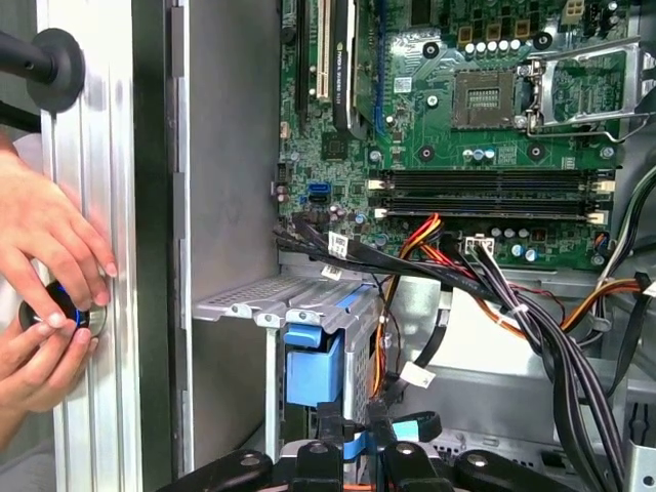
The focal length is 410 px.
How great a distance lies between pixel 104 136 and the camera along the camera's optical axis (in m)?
0.412

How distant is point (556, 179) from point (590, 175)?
0.020 m

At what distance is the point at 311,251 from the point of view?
0.275m

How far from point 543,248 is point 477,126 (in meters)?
0.098

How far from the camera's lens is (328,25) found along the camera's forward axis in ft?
0.990

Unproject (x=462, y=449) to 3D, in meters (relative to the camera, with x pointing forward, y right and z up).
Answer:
(0.316, 0.107, -0.156)

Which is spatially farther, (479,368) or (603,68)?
(479,368)

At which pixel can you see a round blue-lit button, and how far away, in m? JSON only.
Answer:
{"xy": [75, 317], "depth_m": 0.404}

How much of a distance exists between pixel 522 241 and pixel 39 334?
16.97 inches

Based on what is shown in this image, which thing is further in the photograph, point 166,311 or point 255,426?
point 255,426

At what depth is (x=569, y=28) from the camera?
0.265 meters

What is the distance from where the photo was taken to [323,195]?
1.056 feet

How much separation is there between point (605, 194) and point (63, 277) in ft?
1.487

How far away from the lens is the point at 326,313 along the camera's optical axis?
7.92 inches

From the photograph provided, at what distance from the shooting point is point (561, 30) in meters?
0.267

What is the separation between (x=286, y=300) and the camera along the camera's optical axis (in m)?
0.230

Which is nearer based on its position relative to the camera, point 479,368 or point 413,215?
point 413,215

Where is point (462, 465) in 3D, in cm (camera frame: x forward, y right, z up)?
(10.2, 3.5, -5.5)
